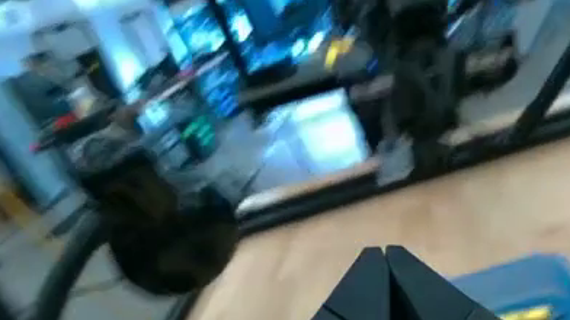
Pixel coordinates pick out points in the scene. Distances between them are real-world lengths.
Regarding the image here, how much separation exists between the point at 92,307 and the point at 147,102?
94.88 inches

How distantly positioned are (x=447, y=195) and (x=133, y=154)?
44.1cm

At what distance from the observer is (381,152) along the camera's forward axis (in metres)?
0.82

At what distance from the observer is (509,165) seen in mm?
643

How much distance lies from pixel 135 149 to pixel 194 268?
137 millimetres

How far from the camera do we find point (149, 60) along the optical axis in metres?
4.99

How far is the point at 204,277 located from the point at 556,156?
48.7 cm

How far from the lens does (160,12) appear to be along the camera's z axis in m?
4.92

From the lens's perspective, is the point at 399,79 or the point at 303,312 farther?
the point at 303,312

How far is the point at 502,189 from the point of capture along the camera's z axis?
23.24 inches

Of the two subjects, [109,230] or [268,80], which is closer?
[109,230]

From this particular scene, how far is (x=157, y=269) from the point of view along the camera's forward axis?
17.24 inches

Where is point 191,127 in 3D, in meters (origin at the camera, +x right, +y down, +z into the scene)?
(-0.933, -0.326, 4.912)

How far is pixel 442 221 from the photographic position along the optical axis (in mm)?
584

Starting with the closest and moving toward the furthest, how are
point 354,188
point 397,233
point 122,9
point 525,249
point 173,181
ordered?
point 173,181
point 525,249
point 397,233
point 354,188
point 122,9

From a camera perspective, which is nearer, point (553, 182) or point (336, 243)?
point (553, 182)

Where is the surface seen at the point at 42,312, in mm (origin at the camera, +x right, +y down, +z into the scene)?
(-170, 108, 347)

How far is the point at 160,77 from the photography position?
5013 millimetres

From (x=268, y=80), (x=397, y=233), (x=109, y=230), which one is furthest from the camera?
(x=268, y=80)

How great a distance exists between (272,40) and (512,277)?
0.93 meters

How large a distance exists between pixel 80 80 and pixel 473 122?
4.20 meters

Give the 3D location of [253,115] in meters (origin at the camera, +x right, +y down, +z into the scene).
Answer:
(-0.081, -0.120, 1.308)

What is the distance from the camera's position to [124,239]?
0.42 m
